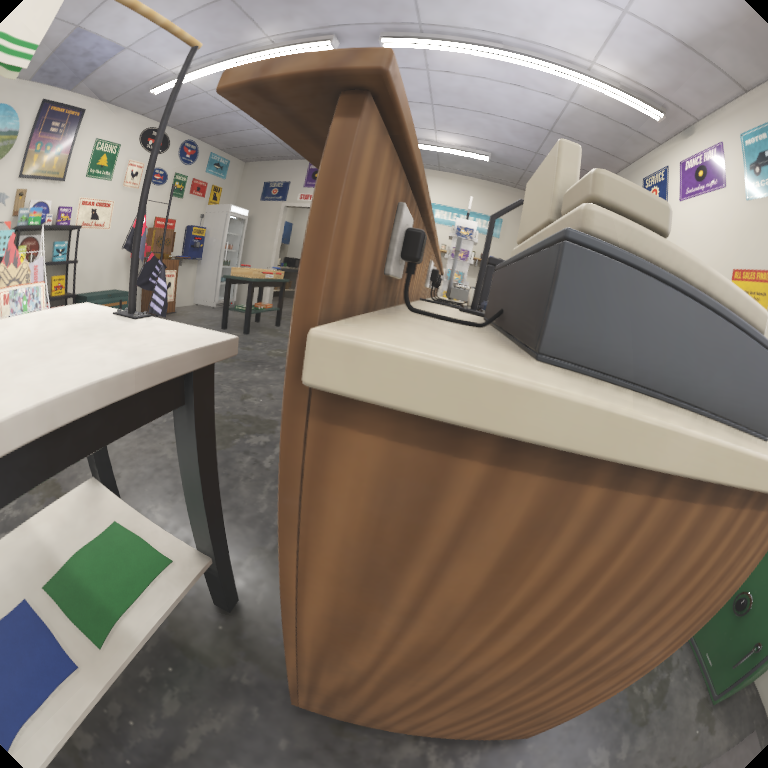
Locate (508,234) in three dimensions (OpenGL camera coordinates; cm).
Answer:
(210.3, 252.6, -467.6)

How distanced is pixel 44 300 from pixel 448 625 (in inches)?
114.98

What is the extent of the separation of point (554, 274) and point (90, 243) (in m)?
5.074

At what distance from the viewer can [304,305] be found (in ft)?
0.613

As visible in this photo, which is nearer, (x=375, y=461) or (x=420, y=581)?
(x=375, y=461)

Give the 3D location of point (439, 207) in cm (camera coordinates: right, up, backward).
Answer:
(94.1, 299.4, -476.2)

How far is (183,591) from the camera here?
0.487 metres

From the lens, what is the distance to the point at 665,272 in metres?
0.179

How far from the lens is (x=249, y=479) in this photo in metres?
1.310

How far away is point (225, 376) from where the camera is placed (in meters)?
2.361

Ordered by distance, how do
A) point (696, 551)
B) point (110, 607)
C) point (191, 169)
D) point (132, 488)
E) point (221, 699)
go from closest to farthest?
point (696, 551)
point (110, 607)
point (221, 699)
point (132, 488)
point (191, 169)

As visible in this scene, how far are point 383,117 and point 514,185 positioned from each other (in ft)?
18.481

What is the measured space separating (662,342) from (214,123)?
5628mm

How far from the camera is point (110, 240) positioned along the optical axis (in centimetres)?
296.9

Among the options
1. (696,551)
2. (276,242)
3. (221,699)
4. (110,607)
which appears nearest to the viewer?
(696,551)

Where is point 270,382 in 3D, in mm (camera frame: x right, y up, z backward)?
(-913, 12, -2445)

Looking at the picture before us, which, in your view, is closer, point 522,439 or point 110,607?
point 522,439

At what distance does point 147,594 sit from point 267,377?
86.86 inches

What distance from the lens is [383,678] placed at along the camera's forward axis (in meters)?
0.316

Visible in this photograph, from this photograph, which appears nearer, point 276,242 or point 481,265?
point 481,265

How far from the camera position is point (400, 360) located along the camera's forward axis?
16.4cm

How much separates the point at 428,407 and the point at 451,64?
326.0cm

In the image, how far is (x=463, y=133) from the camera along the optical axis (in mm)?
3045
